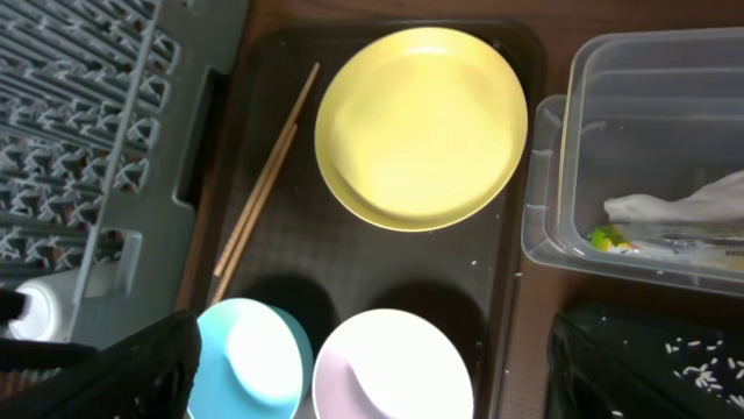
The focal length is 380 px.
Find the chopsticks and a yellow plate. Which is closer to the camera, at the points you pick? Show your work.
Chopsticks: pixel (266, 185), depth ≈ 38.1 cm
Yellow plate: pixel (420, 126), depth ≈ 34.6 cm
Depths: 34.6 < 38.1
Closer: yellow plate
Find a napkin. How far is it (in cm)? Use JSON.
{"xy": [686, 210], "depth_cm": 25.4}
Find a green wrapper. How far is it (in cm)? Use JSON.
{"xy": [610, 238], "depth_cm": 24.9}
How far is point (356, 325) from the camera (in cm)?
29.1
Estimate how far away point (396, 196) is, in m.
0.342
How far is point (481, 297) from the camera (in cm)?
30.8
